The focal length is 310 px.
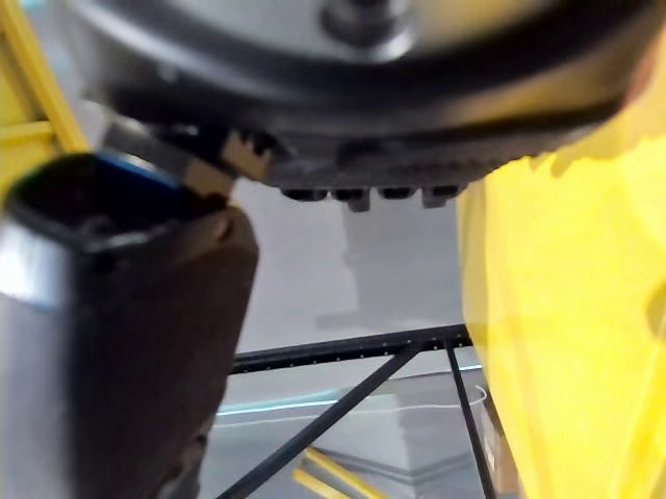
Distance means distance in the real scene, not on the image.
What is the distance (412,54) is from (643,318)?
16.2cm

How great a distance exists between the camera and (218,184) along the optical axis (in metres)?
0.058

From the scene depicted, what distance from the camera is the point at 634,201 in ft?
0.436

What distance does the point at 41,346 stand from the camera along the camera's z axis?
41mm

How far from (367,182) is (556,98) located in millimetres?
39

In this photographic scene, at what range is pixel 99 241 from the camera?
4.1 centimetres

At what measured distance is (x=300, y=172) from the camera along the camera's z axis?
0.073 m

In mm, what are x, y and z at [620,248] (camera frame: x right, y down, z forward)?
(130, -3, 145)

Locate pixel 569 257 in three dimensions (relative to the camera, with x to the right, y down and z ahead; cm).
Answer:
(13.9, 0.1, 19.0)

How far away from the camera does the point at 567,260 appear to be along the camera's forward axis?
19.3 centimetres

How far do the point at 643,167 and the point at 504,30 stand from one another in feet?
0.425

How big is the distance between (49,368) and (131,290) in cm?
1.4

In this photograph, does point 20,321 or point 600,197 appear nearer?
point 20,321

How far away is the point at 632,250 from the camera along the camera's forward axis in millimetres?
138

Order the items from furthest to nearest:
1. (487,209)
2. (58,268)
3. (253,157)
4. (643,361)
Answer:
1. (487,209)
2. (643,361)
3. (253,157)
4. (58,268)

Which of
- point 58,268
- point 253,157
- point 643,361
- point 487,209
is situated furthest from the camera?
point 487,209

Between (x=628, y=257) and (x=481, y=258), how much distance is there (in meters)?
0.267

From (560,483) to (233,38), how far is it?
0.348 m

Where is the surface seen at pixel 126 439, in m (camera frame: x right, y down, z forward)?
(-0.036, 0.031, 0.053)

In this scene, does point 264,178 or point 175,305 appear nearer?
point 175,305

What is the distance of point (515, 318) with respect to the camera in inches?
11.77

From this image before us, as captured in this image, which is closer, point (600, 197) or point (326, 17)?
point (326, 17)

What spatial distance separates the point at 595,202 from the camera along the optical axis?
0.160m
